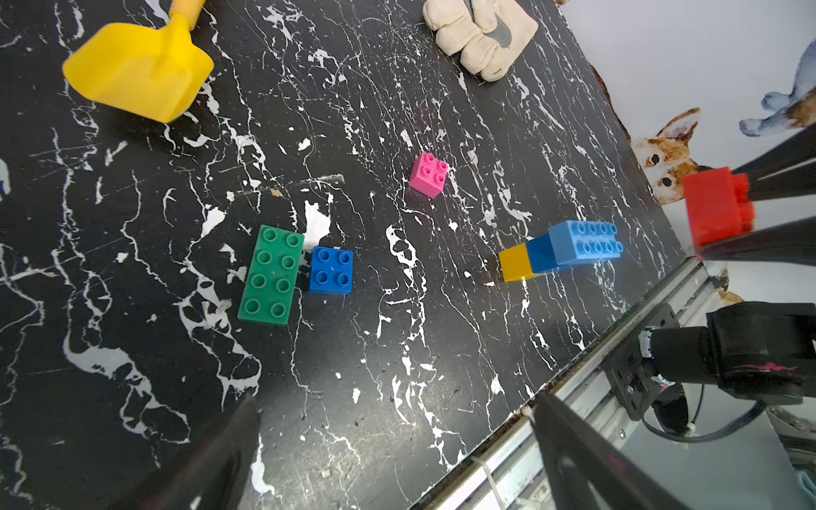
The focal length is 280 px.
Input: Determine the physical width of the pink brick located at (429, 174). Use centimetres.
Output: roughly 3.5 centimetres
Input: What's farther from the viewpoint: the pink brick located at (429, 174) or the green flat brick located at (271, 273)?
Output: the pink brick
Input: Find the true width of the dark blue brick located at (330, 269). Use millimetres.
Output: roughly 31 millimetres
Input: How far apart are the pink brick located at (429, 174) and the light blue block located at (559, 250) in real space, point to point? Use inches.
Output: roughly 5.3 inches
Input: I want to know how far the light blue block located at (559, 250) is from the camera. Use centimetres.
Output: roughly 24.2 centimetres
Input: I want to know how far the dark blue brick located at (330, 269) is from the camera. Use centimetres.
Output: roughly 21.8 centimetres
